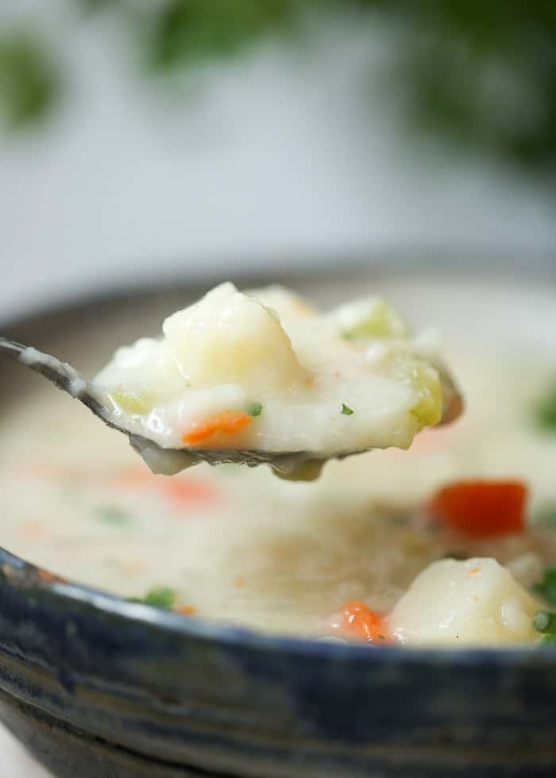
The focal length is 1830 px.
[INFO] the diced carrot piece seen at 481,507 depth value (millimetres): 303
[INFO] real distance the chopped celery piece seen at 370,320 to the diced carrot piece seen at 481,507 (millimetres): 40
